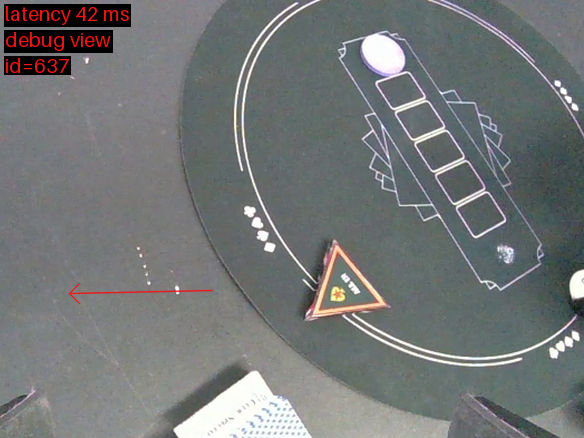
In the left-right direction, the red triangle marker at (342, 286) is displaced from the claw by 2.7 inches right.
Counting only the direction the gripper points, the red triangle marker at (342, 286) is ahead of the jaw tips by 8.8 inches.
